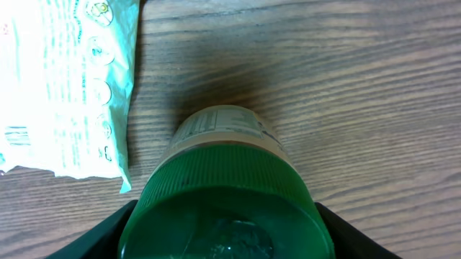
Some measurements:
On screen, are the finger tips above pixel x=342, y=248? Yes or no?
yes

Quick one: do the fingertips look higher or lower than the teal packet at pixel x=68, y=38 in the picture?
lower

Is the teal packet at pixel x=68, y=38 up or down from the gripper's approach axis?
up

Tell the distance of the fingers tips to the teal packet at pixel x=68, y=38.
~10.4 cm

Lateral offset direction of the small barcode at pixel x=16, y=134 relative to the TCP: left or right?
left

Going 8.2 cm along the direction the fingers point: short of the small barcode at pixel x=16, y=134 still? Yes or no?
no

